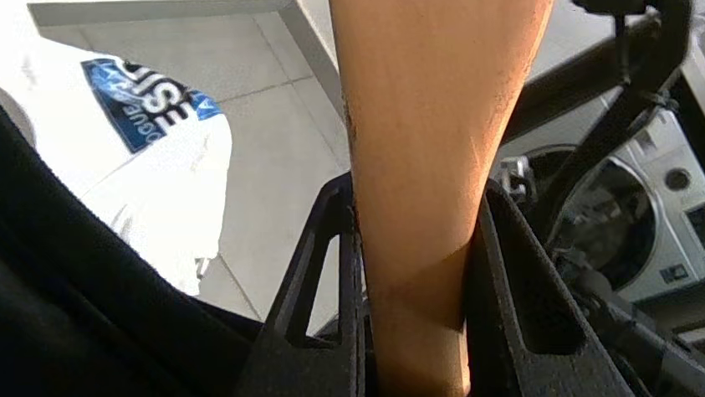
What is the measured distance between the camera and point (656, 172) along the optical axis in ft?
4.593

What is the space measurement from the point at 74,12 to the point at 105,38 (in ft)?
0.331

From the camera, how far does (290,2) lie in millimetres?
1752

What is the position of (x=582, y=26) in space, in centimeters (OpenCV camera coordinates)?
(57.5, -42.8, 133.8)

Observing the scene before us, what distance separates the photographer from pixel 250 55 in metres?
1.574

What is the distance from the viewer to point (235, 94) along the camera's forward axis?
1456 millimetres

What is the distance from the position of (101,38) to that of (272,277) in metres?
0.652

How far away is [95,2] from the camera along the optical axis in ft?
3.656

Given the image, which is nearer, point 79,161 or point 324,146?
point 79,161

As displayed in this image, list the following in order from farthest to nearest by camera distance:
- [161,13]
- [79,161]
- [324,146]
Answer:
1. [324,146]
2. [161,13]
3. [79,161]

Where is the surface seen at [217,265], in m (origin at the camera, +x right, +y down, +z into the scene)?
(-0.295, 0.148, 1.189)

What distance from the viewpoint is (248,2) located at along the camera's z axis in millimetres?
1578

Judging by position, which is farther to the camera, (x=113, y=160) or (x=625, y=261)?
(x=625, y=261)

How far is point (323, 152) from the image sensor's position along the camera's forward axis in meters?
1.683

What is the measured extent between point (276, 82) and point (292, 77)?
8.9 cm

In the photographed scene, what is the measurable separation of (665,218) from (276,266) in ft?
3.326

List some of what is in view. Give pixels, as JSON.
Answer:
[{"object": "smooth wooden hanger", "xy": [436, 111]}]

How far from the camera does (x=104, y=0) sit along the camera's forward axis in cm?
113.1
